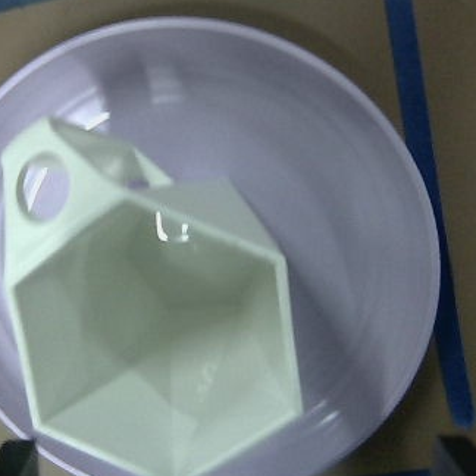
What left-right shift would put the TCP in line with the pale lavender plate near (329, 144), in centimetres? 4.3 to the right
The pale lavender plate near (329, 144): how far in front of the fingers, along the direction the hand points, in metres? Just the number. 0.110
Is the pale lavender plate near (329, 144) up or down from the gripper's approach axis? up
